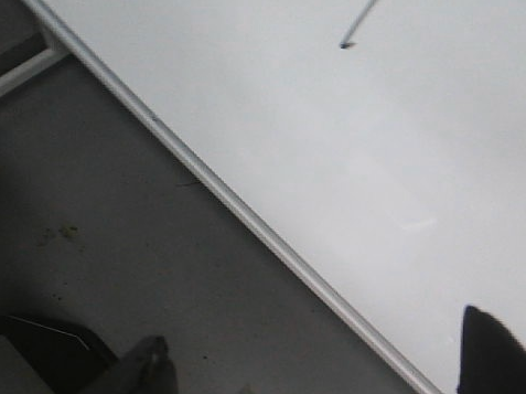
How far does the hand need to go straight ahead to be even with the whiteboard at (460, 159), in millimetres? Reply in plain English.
Close to 260 millimetres.
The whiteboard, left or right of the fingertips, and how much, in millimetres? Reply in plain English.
95 millimetres right.
